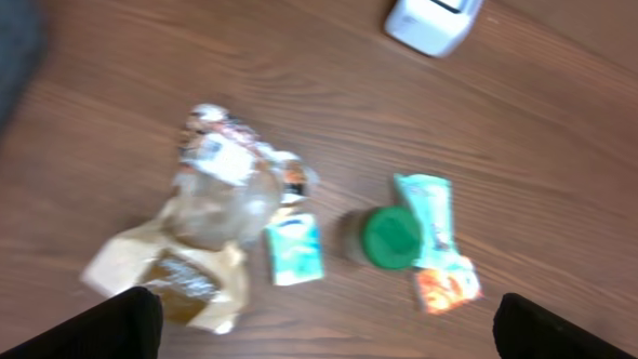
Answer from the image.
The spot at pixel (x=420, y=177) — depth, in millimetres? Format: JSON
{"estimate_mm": 457}
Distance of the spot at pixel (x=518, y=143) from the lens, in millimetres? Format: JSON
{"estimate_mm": 518}
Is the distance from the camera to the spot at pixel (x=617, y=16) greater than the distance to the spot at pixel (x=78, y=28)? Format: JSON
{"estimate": true}
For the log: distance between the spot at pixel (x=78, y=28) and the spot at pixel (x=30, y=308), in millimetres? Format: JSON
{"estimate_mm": 298}
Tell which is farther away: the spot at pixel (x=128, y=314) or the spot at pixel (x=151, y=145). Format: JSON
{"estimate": "spot at pixel (x=151, y=145)"}
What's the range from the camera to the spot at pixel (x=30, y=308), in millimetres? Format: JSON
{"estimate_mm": 343}
